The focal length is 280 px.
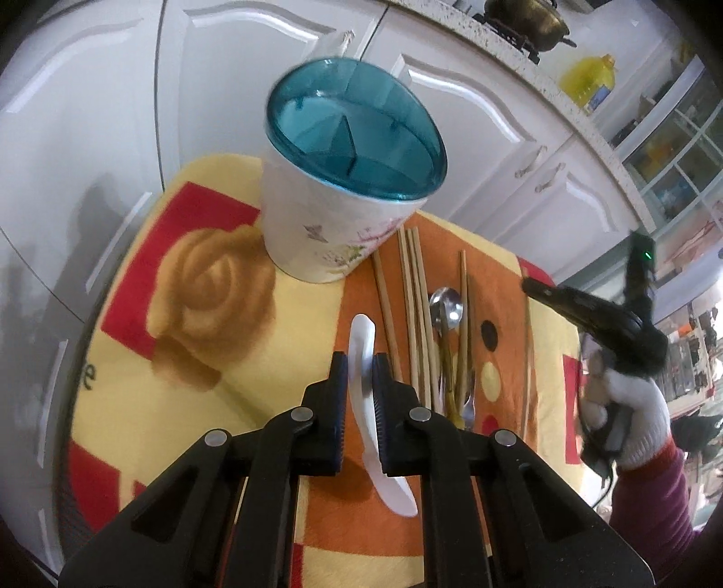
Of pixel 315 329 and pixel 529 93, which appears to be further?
pixel 529 93

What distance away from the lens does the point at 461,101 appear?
0.40m

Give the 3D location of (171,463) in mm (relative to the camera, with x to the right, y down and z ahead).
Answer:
(-121, 108, 125)

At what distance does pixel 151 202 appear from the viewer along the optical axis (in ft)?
2.05

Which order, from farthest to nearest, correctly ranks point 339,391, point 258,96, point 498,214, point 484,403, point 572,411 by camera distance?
point 498,214
point 258,96
point 572,411
point 484,403
point 339,391

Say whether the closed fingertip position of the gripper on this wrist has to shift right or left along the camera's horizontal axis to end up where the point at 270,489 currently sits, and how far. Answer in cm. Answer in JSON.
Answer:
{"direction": "left", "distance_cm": 1.9}

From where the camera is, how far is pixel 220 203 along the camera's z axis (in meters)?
0.23

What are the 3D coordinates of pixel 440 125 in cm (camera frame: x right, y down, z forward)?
(16.4, -33.7, 45.9)

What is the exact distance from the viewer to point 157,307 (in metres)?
0.17

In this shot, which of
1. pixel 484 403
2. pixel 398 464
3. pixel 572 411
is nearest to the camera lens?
pixel 398 464

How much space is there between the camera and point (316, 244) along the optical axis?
171mm

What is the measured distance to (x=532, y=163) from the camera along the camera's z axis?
474mm

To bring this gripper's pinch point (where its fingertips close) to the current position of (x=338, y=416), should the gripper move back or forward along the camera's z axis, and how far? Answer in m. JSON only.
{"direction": "back", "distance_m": 0.050}

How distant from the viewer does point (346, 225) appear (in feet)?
0.49

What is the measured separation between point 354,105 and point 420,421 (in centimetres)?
21.3

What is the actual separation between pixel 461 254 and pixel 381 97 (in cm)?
20.6

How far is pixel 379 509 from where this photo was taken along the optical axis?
0.16 metres

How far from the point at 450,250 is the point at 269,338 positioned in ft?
0.75

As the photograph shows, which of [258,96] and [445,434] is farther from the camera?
[258,96]

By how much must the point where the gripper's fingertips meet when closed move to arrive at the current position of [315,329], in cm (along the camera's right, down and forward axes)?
(-3.2, -1.0, 7.9)

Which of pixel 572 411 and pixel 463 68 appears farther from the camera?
pixel 463 68

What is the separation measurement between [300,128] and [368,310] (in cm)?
15.5

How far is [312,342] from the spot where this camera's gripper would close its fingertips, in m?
0.08

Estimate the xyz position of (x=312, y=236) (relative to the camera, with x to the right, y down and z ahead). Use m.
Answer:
(-0.027, -0.036, 0.164)

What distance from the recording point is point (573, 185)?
1.594 ft

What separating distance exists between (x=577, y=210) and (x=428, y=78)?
0.51 m

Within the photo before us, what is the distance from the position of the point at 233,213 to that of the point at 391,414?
0.22 meters
